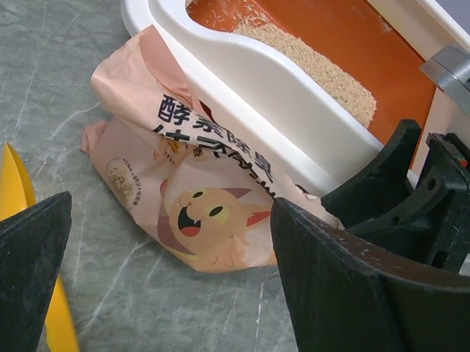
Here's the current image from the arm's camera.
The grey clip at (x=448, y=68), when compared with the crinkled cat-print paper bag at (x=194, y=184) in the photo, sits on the right.
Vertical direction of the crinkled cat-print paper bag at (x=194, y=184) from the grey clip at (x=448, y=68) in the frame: down
